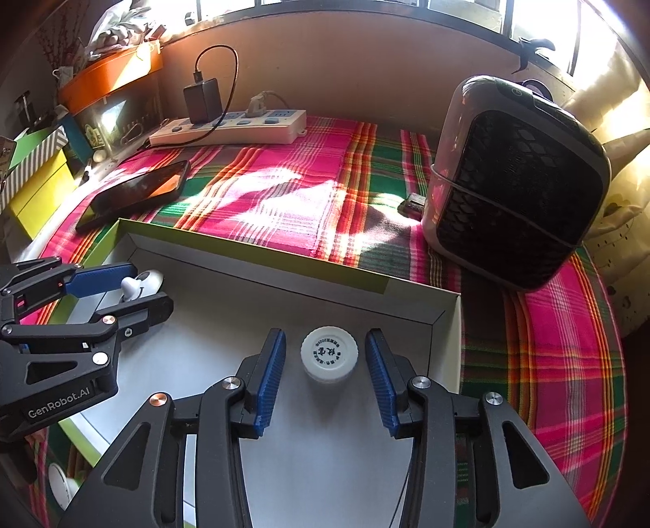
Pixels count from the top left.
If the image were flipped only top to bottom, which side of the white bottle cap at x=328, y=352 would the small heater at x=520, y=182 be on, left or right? Right.
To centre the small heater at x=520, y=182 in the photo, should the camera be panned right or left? Right.
